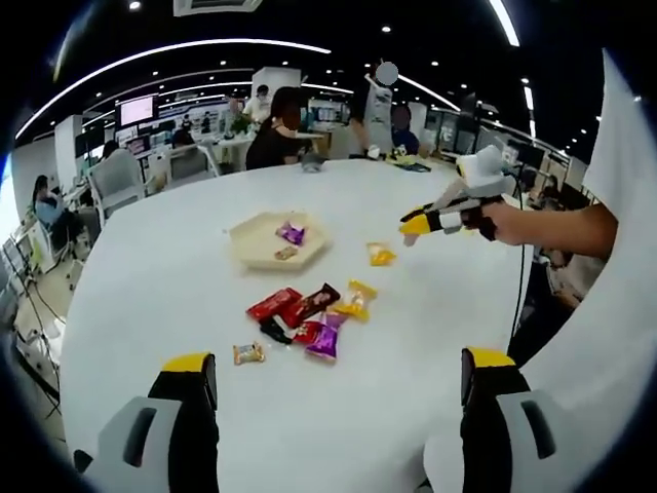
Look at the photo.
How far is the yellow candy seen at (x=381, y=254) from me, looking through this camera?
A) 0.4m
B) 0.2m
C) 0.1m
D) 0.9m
A) 0.4m
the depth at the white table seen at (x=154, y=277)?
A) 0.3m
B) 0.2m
A) 0.3m
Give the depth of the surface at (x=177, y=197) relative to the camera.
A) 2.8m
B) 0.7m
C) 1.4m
B) 0.7m
